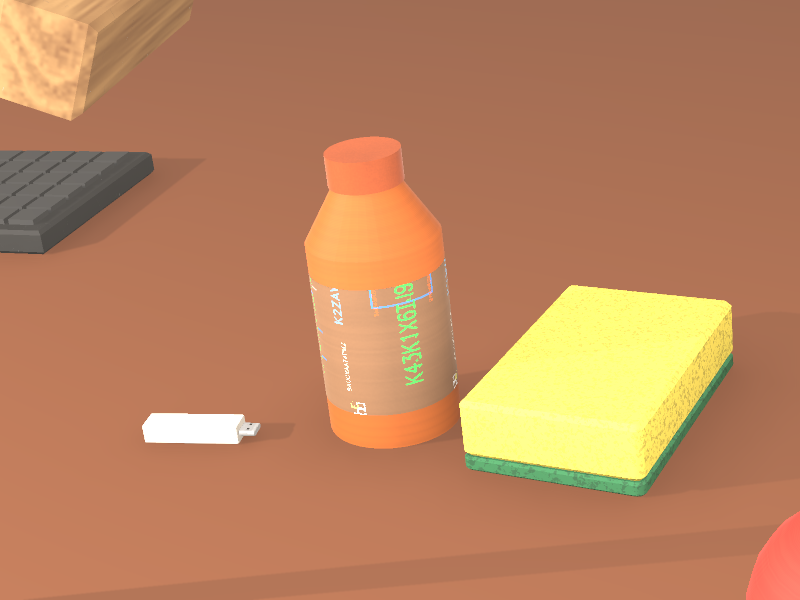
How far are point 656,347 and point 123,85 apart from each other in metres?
0.66

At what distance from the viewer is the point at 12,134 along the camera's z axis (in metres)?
1.09

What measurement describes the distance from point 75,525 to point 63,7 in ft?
0.92

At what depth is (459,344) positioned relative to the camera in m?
0.72

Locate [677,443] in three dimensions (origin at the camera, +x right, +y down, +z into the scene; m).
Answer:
(0.106, 0.055, 0.610)

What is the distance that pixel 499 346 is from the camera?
710 millimetres

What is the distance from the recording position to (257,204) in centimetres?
91.3

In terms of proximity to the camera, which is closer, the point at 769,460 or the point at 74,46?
the point at 74,46

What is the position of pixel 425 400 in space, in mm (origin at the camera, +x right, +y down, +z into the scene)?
(10, 40, 632)

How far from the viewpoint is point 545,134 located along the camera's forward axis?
0.97 m

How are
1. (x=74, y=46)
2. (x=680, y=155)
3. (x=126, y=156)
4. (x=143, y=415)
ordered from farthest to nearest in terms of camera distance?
(x=126, y=156) → (x=680, y=155) → (x=143, y=415) → (x=74, y=46)

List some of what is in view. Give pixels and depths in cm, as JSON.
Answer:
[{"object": "sponge", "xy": [599, 389], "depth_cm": 60.0}, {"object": "bottle", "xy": [381, 302], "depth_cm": 61.1}]

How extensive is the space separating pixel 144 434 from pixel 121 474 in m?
0.03

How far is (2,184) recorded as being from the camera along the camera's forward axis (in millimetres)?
943

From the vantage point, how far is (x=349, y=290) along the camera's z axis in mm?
611

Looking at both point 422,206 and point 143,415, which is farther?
point 143,415

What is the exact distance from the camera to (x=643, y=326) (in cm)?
64.4

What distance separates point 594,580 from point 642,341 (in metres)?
0.12
